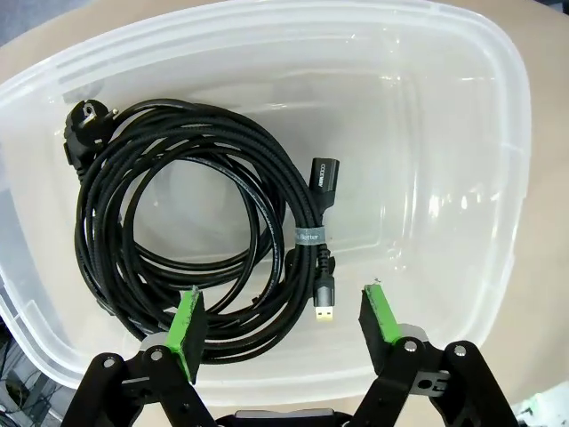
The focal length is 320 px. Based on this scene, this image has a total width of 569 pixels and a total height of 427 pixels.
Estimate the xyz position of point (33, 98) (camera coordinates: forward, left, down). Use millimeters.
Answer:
(138, 146, -71)

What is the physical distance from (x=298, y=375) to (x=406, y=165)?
0.17 m

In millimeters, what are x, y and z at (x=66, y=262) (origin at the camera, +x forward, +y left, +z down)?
(233, 188, 38)

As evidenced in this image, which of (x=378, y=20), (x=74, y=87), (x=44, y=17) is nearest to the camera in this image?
(x=378, y=20)

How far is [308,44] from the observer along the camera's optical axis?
185mm

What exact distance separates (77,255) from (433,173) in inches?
10.38

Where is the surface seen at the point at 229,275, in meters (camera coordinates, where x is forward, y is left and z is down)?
(0.237, 0.040, 0.042)

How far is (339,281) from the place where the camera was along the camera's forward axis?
0.27m

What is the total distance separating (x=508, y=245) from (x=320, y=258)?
0.374 feet

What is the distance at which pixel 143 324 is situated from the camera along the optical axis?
0.645ft

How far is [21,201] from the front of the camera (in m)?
0.19

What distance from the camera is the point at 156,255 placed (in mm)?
243

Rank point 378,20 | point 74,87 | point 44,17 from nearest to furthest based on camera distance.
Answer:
point 378,20 < point 74,87 < point 44,17

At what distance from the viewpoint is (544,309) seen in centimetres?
31.3

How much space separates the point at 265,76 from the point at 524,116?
162mm

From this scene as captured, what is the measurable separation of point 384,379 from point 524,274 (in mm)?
317

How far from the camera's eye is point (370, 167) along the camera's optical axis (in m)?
0.24

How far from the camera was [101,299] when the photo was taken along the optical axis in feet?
0.67

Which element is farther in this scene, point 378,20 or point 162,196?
point 162,196

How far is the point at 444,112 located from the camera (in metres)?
0.17

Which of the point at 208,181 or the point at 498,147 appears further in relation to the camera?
the point at 208,181

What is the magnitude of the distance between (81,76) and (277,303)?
0.597 feet

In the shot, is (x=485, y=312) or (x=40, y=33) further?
(x=40, y=33)
